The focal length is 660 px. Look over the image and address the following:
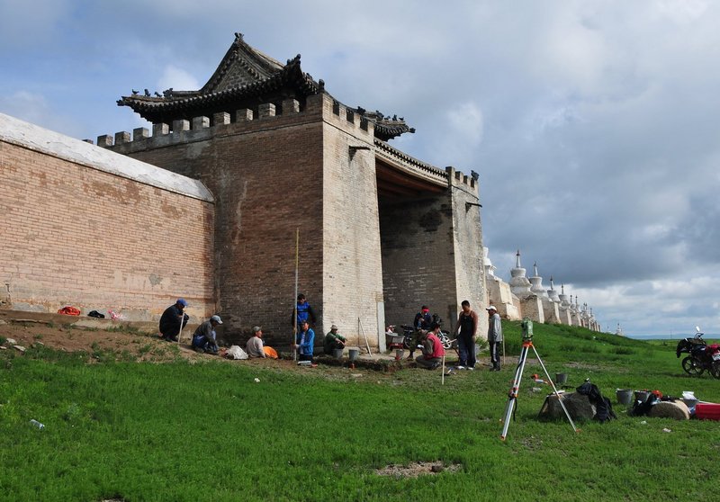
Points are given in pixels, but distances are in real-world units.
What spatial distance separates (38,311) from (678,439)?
410 inches

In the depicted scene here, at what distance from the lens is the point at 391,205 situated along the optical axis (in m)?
23.8

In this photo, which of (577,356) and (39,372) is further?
(577,356)

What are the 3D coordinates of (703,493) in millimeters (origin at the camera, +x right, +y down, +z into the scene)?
(3030, 2140, 5824)

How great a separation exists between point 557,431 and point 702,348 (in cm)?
821

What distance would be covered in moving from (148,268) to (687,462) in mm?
11407

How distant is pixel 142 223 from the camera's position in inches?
576

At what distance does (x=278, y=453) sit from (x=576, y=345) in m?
18.4

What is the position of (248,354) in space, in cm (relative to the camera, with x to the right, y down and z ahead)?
(-224, 210, 1330)

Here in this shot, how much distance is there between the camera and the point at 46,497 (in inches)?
198

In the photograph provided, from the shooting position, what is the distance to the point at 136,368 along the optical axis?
383 inches

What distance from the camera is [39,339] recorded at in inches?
396

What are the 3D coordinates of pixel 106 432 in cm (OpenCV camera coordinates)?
(-261, 187, 680)

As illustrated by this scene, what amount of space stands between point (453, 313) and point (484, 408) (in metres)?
12.3

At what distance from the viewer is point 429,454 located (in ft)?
22.3

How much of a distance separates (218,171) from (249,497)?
12.9 metres

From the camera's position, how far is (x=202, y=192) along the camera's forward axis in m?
16.8

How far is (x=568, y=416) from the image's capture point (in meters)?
8.15

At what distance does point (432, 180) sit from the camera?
21812mm

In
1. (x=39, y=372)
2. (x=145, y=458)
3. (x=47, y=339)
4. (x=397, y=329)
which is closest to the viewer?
(x=145, y=458)

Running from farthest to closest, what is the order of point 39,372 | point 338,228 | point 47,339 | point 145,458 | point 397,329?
point 397,329 → point 338,228 → point 47,339 → point 39,372 → point 145,458

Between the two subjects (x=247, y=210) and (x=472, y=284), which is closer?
(x=247, y=210)

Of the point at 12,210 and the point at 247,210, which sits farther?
the point at 247,210
